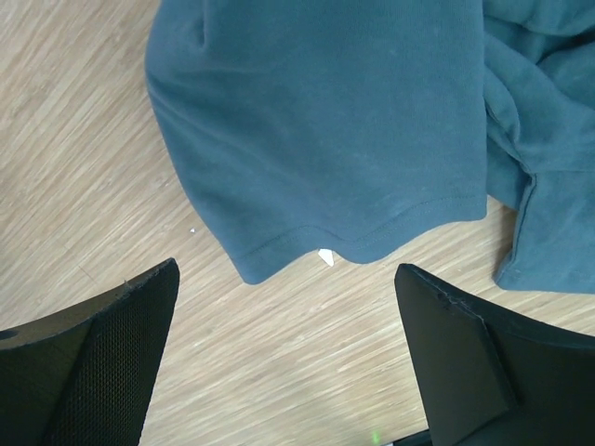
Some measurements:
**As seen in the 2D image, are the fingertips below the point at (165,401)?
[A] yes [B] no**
[B]

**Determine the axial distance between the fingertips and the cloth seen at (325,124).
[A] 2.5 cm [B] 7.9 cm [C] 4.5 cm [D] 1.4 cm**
[B]

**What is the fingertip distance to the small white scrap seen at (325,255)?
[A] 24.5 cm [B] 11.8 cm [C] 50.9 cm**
[B]

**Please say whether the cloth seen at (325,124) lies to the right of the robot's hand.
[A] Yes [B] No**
[A]

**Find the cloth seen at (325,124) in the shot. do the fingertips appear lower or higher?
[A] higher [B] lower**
[B]

